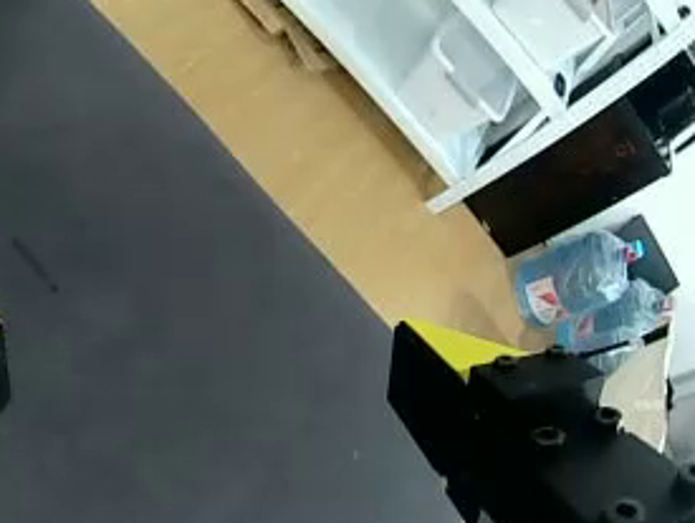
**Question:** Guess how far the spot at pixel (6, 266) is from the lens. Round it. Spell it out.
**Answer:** twenty-nine centimetres

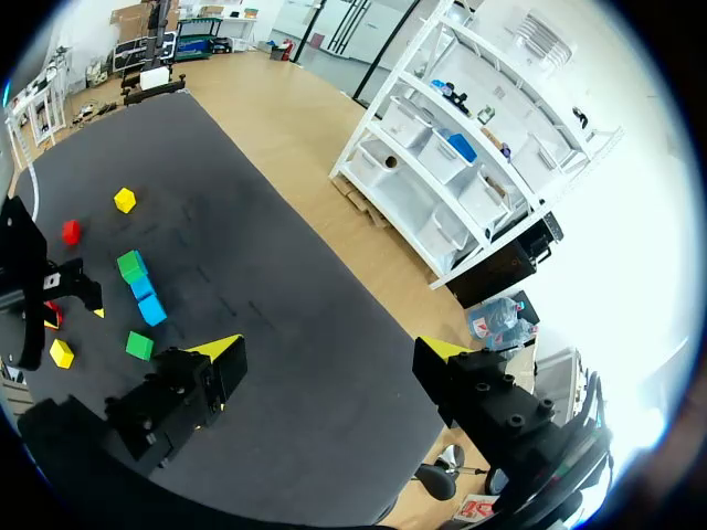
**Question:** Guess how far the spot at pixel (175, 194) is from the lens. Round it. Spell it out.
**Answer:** thirty-five centimetres

